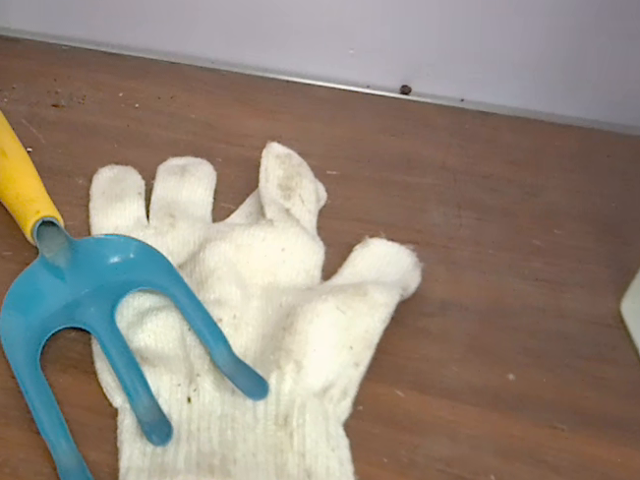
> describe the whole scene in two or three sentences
A white knit work glove with some dirt marks lies on a brown wood-look surface, with a three-pronged blue hand fork with a yellow handle resting partly on top of it. A plain pale grey surface runs along the back, with a small dark speck near its bottom edge. Part of a pale object shows at the right edge, but too little is in view to say what it is.
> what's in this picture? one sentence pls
A blue hand fork with a yellow handle is lying across a slightly dirty white knit glove on a brown wood-look surface.
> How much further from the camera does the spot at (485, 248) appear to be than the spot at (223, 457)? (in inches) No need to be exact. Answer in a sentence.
Relative to the spot at (223, 457), the spot at (485, 248) is further back by 5 inches.
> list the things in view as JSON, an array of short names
["white knit glove", "blue hand fork with yellow handle", "brown wood-look surface", "pale grey surface at the back", "small dark speck", "partial pale object at right edge"]
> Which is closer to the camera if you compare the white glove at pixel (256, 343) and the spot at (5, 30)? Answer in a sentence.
For the white glove at pixel (256, 343) versus the spot at (5, 30), closer to the camera is the white glove at pixel (256, 343).
